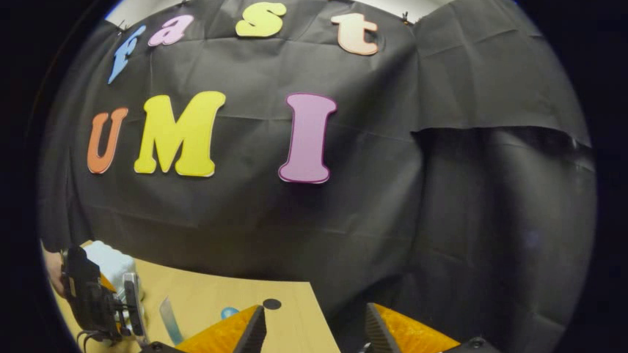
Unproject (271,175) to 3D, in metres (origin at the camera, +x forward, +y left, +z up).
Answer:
(0.693, 0.128, 0.005)

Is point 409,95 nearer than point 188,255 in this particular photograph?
No

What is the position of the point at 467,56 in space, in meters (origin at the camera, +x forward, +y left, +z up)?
(0.626, -0.583, 0.563)

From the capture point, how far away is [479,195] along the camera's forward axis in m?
0.603

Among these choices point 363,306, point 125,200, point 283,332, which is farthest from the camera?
point 363,306

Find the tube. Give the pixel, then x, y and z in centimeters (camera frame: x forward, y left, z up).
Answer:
(169, 318), at (27.2, 26.4, -27.5)

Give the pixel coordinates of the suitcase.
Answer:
[109,260]

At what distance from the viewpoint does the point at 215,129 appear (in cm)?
67.5

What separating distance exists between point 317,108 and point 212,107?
1.123ft

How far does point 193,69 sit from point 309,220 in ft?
2.434

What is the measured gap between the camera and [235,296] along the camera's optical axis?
551 millimetres

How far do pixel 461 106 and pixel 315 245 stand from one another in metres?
0.762

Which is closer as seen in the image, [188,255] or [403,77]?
[188,255]

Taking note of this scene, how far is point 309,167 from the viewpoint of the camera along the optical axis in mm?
708

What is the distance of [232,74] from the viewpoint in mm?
688

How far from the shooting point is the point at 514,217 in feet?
1.533

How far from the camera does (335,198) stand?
73.8 centimetres

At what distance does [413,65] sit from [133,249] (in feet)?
4.682

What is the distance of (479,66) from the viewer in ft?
1.919
